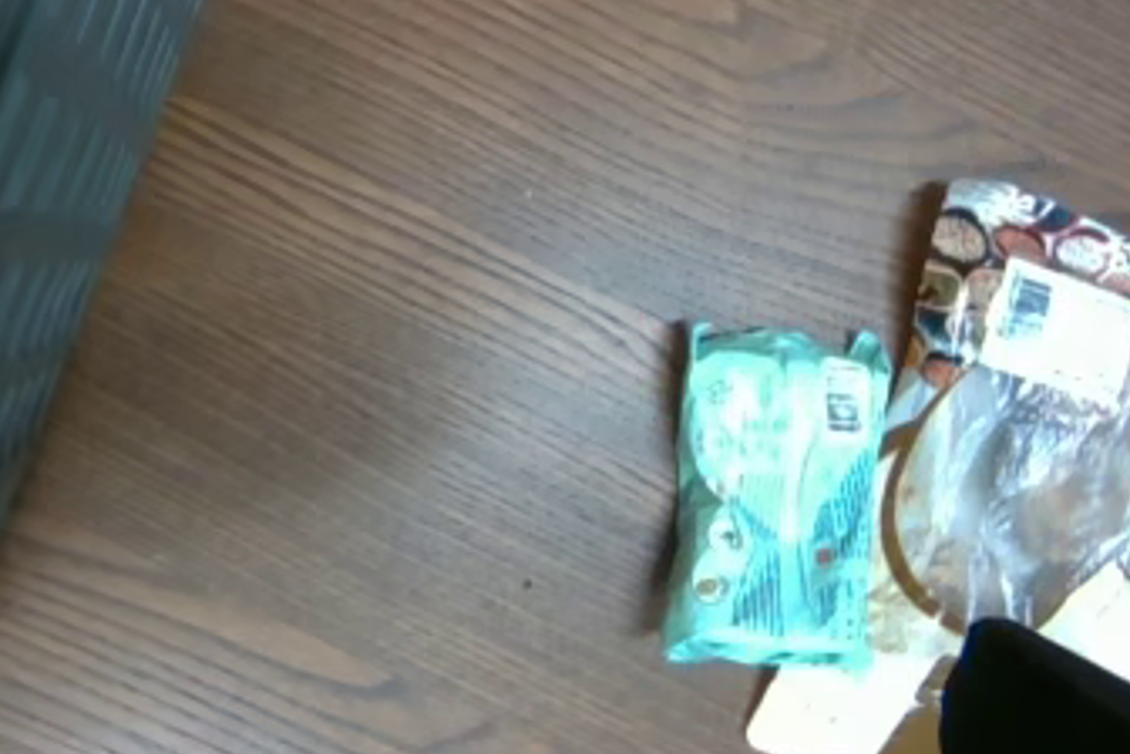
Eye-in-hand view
From the image, the width of the teal packet near (785, 395) is estimated at 7 centimeters.
Tip to tip, the teal packet near (785, 395) measures about 12 centimeters.
